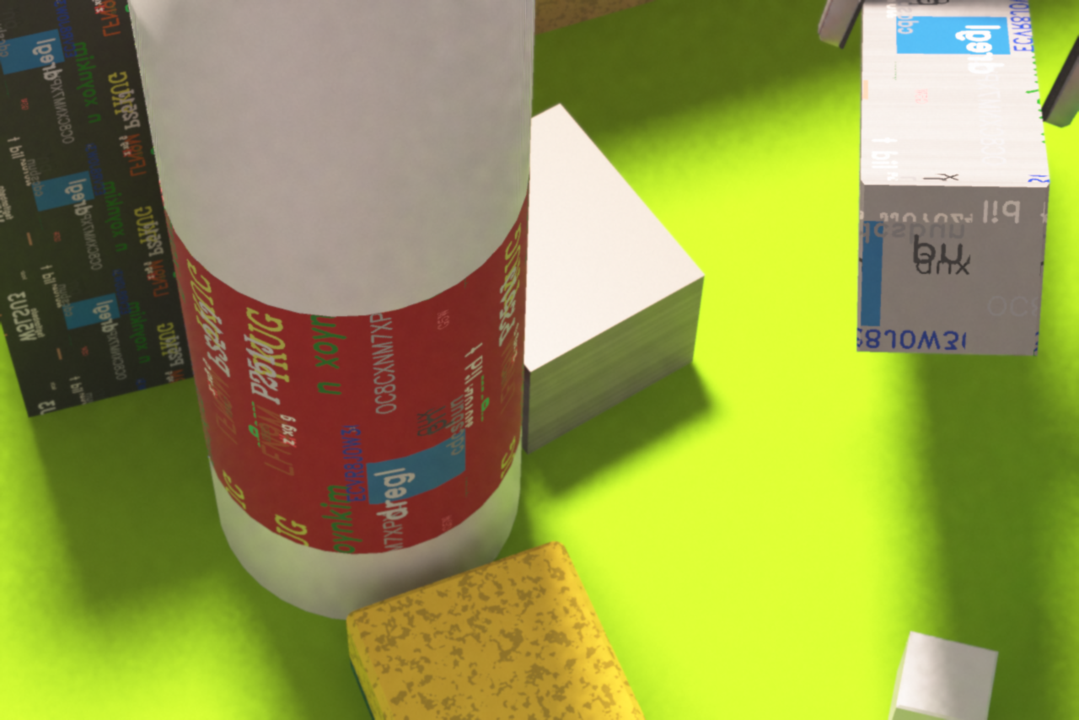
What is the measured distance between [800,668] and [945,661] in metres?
0.04

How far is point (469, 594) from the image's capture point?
0.67m

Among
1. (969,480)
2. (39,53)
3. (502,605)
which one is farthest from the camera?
(969,480)

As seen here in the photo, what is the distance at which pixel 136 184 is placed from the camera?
0.66m

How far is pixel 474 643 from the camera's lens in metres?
0.66

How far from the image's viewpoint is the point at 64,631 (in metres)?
0.70

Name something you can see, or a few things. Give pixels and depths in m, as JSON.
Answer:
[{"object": "box", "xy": [950, 180], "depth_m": 0.558}]

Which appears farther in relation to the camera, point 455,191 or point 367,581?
point 367,581

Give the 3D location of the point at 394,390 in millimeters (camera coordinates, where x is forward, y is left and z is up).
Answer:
(600, 35, -7)

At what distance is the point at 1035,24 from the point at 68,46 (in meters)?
0.35

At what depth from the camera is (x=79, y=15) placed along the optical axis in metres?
0.60

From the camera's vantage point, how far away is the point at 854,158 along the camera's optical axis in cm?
79.2

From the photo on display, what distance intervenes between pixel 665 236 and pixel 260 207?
0.20 metres

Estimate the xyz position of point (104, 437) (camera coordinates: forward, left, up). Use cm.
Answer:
(73.1, 12.8, -2.3)

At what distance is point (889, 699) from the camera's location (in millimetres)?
691

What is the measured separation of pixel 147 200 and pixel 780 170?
220mm

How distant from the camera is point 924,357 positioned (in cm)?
75.2

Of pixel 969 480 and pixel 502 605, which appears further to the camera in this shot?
pixel 969 480
